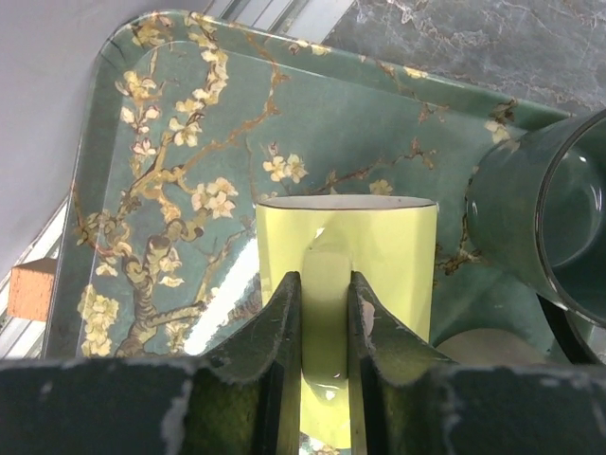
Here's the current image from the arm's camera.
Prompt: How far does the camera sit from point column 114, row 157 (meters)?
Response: 0.242m.

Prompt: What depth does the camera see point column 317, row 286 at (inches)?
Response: 5.1in.

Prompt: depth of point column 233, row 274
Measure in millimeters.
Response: 245mm.

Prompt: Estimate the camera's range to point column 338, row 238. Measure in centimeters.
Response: 15.0cm.

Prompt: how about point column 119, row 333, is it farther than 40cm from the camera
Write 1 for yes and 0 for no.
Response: 0

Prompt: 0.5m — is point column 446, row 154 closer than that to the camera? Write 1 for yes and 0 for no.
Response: 1

